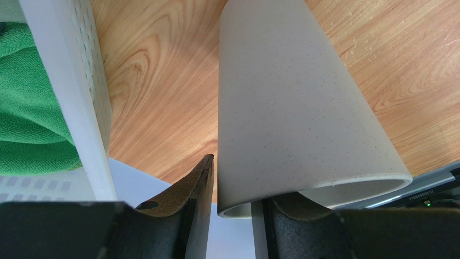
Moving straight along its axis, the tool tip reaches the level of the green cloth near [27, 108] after 4.1 centimetres.
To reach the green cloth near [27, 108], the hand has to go left.
